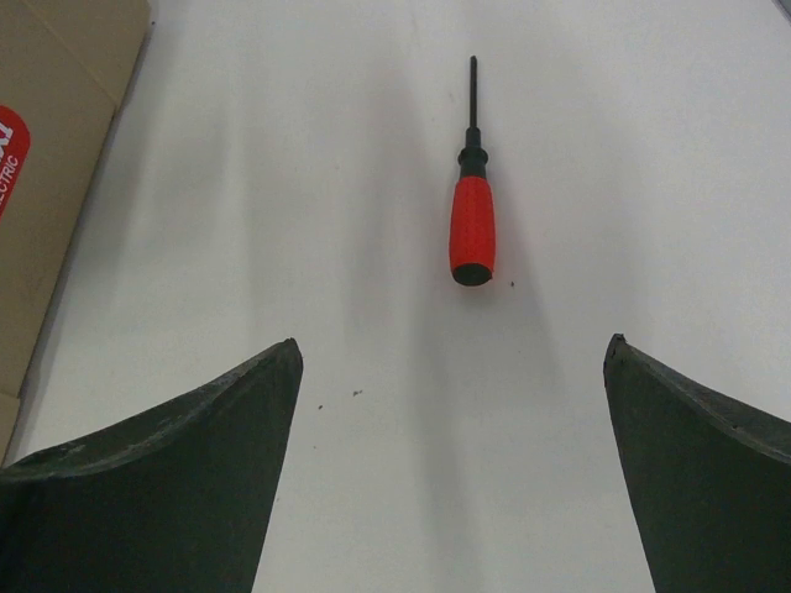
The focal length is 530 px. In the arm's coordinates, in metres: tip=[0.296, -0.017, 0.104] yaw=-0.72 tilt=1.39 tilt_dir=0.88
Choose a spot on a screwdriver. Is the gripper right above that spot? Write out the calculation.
Screwdriver: pixel (470, 216)
Where the gripper would land: (487, 436)
Error right in the image: about -0.004 m
Error up in the image: about 0.098 m
Image right, in the arm's axes = (cos(yaw), sin(yaw)) = (cos(-0.72), sin(-0.72)) = (0.752, -0.659)
Image up, in the arm's axes = (-sin(yaw), cos(yaw)) = (0.659, 0.752)
Move = error right * image right + error up * image up = -0.004 * (0.752, -0.659) + 0.098 * (0.659, 0.752) = (0.062, 0.076) m
Target = tip + move = (0.296, -0.017) + (0.062, 0.076) = (0.358, 0.059) m
Distance to move = sqrt(0.062^2 + 0.076^2) = 0.098 m
Lined up (within 0.02 m)? 0.098 >= 0.02, so no
